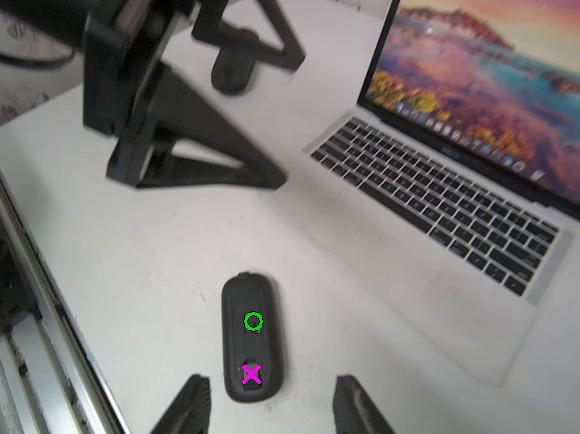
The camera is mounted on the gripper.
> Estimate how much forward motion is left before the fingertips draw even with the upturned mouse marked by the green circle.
Around 15.2 cm
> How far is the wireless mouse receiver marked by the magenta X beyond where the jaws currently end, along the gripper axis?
Around 11.4 cm
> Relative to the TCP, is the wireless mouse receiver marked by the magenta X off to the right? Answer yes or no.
No
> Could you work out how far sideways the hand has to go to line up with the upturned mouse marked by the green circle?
Left by 1.4 cm
